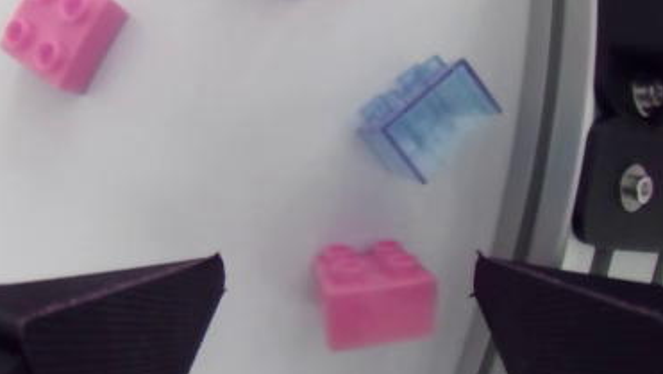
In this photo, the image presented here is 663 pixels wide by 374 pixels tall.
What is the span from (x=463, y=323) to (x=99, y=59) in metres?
0.163

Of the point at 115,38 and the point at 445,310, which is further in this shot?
the point at 445,310

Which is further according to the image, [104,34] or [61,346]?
[104,34]

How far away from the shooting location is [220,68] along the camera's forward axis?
12.2 centimetres

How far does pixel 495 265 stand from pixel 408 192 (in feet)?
0.159

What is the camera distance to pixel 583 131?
10.2cm

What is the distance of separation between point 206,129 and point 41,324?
8.9cm

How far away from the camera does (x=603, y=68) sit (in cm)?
9.5

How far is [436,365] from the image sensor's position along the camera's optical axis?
148 millimetres

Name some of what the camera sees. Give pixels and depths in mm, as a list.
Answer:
- pink brick [377,296]: 105 mm

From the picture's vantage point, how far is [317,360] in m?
0.140

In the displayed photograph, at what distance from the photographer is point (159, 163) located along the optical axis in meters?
0.123

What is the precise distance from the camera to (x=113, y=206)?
122mm

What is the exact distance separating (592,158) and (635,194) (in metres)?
0.019

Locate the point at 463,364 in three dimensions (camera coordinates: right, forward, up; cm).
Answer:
(5.2, 14.6, -7.2)

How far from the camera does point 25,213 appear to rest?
117mm

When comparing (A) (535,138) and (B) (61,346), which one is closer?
(B) (61,346)

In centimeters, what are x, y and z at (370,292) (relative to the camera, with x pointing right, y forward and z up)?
(1.0, 10.5, -2.8)
